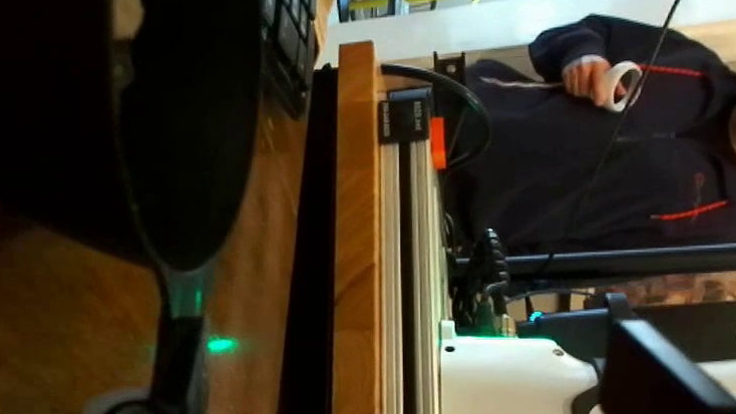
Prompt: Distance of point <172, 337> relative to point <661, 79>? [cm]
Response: 150.0 cm

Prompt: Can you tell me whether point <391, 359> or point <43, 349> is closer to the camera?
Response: point <43, 349>

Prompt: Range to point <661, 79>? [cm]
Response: 149.7 cm

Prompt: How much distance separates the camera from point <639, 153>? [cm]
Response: 145.3 cm

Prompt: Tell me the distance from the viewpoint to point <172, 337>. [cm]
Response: 13.7 cm

